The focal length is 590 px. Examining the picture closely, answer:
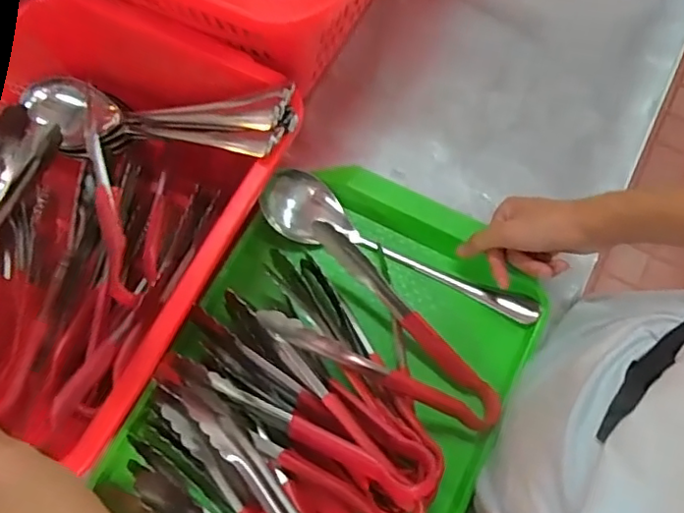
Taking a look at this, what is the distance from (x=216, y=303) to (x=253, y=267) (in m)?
0.049

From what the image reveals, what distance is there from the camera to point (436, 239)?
0.580 meters

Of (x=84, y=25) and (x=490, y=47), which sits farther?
(x=490, y=47)

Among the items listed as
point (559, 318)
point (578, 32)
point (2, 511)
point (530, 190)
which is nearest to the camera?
point (2, 511)

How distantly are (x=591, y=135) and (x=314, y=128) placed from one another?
29.5 cm

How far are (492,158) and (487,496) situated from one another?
35.2 centimetres

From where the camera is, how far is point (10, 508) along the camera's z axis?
27.4 centimetres

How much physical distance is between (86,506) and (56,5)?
46.5cm

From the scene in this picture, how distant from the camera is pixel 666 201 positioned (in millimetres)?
437

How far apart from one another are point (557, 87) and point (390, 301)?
1.047ft

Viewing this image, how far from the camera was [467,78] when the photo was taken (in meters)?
0.667

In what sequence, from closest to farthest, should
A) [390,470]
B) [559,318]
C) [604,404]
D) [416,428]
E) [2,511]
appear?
1. [2,511]
2. [604,404]
3. [390,470]
4. [416,428]
5. [559,318]

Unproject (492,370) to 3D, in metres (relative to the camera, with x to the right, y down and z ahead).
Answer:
(0.144, 0.108, 0.563)

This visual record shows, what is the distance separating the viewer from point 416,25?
0.691 meters

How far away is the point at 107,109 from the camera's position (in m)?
0.566

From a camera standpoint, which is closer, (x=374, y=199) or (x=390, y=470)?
(x=390, y=470)

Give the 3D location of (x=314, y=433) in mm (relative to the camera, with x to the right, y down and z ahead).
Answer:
(-20, 133, 441)

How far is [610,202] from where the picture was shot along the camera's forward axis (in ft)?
1.549

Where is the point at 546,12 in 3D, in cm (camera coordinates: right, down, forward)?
(24.6, -29.4, 70.9)

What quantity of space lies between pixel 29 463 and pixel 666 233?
0.454 m

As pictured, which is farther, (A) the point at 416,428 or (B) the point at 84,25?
(B) the point at 84,25

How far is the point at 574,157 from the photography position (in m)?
0.623

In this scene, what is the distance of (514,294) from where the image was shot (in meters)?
0.579
